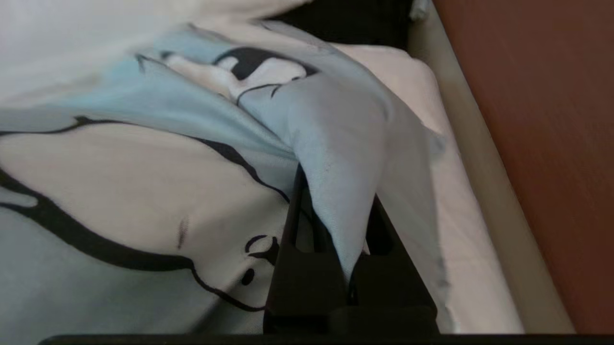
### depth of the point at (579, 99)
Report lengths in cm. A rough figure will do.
37 cm

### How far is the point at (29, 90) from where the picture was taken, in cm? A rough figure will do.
43 cm

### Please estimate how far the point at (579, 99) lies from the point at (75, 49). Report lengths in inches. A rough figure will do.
26 in

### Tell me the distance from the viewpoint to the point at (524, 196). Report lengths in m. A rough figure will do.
0.46 m

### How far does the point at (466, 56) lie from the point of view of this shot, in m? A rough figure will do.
0.58 m

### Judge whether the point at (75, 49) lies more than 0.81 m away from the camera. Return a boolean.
false

